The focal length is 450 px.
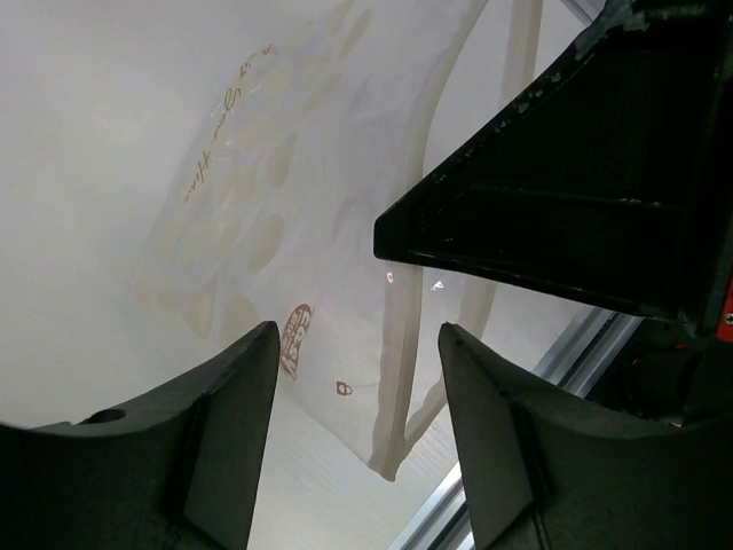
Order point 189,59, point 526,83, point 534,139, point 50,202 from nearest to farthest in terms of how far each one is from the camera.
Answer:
point 534,139 → point 50,202 → point 189,59 → point 526,83

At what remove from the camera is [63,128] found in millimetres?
342

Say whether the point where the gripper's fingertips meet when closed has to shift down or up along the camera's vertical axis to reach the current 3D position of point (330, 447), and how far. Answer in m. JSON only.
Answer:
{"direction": "down", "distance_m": 0.113}

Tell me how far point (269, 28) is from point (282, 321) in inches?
10.00

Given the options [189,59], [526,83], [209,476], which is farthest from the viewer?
[526,83]

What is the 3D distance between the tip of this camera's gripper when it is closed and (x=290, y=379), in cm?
21.8

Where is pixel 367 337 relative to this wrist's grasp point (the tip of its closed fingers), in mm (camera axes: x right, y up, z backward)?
(1, -28, -216)

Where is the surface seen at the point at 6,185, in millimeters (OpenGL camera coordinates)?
(-270, 70, -330)

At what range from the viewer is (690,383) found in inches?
12.81

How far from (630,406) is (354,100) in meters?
0.36

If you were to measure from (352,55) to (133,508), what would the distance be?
0.41m

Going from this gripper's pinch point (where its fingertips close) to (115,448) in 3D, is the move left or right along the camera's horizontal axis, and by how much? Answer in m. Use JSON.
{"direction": "left", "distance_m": 0.028}

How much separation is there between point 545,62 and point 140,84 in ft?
1.22

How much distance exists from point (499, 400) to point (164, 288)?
31.3cm

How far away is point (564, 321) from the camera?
40.3 cm

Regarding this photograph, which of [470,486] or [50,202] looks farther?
[50,202]

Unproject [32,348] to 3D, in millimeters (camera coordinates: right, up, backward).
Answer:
(-243, -50, -319)

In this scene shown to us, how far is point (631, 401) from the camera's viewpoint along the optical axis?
1.270 feet

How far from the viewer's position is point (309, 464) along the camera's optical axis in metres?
0.34

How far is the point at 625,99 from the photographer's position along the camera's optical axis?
9.9cm

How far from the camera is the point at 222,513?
90 mm

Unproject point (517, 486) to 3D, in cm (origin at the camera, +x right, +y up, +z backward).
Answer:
(2.6, -3.7, -7.8)

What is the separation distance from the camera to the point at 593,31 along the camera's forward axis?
0.09m

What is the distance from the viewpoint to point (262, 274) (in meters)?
0.36

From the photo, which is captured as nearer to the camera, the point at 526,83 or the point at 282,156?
the point at 282,156

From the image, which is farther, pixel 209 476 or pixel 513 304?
pixel 513 304

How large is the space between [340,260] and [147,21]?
25.5cm
